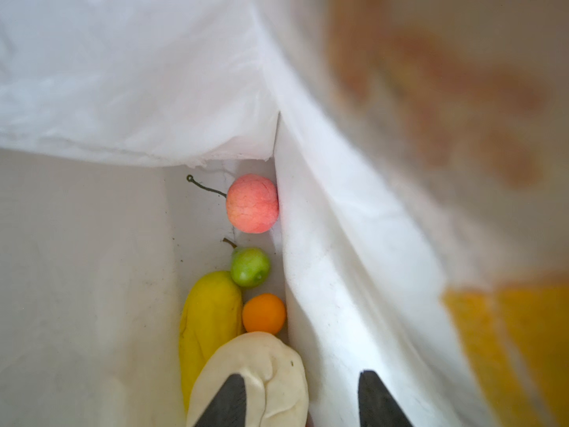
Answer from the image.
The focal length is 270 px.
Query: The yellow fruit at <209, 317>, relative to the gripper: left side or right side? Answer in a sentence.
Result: In this image, the yellow fruit at <209, 317> sits on the gripper's left.
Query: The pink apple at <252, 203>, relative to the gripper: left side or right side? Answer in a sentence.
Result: In this image, the pink apple at <252, 203> sits on the gripper's left.
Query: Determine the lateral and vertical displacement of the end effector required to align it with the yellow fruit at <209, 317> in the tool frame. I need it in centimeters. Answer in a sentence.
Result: In the gripper's frame, pointing the fingers straight at the yellow fruit at <209, 317> calls for a shift of 6.4 centimeters left and 4.6 centimeters down.
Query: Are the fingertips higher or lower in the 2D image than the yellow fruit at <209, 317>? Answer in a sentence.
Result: The fingertips are lower in the 2D image.
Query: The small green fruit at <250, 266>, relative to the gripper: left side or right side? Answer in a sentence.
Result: In this image, the small green fruit at <250, 266> sits on the gripper's left.
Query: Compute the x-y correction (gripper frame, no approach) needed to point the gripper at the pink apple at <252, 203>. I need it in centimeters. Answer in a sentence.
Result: To line the gripper up with the pink apple at <252, 203> in its own frame, it should move 3.3 centimeters left and 2.3 centimeters up.
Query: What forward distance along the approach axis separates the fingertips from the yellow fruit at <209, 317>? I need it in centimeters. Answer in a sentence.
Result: Along the tool axis, the yellow fruit at <209, 317> sits beyond the tool tip by 8.3 centimeters.
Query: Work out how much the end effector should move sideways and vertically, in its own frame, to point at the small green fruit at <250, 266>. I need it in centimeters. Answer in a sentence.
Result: The sideways and vertical offset from the gripper's axis to the small green fruit at <250, 266> is 3.6 centimeters left and 2.0 centimeters down.
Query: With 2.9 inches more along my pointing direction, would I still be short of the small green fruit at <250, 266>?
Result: Yes.
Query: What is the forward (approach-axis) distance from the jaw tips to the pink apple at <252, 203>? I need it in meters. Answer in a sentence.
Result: The pink apple at <252, 203> lies ahead of the gripper tips, along the gripper axis, by 0.113 meters.
